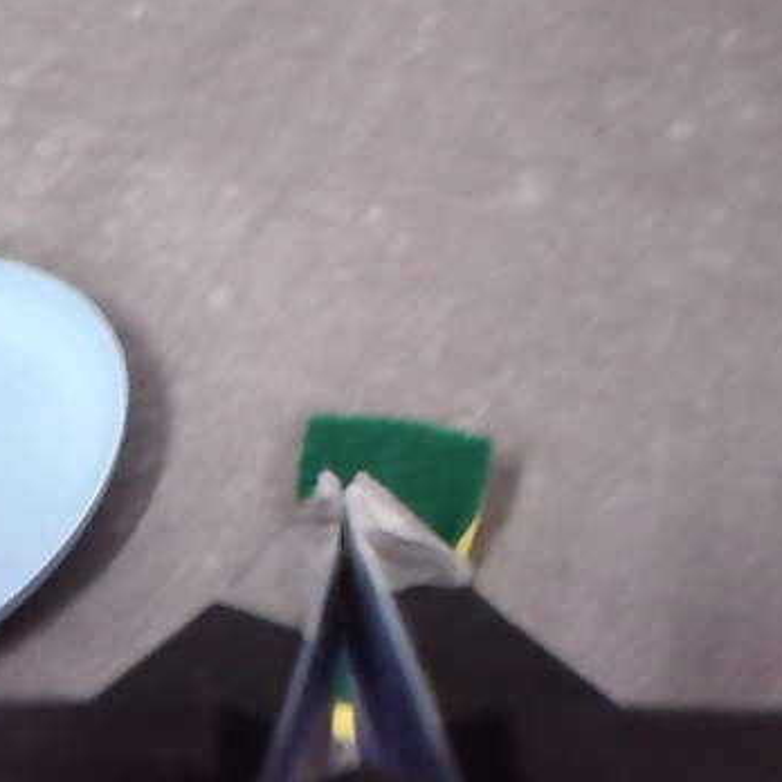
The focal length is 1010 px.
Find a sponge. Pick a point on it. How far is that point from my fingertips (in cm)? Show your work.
Where the fingertips would meet: at (345, 509), depth ≈ 13.4 cm
Sponge: at (430, 464), depth ≈ 35.0 cm
Ahead = object depth - fingertip depth = 35.0 - 13.4 = 21.6 cm
Right of the fingertips ≈ 2.9 cm
Down from the fingertips ≈ 2.6 cm
Distance = sqrt(ahead^2 + right^2 + down^2) = sqrt(21.6^2 + 2.9^2 + 2.6^2) = 21.9 cm
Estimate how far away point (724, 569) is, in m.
0.351
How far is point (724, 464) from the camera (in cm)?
37.8
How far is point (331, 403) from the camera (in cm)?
41.6
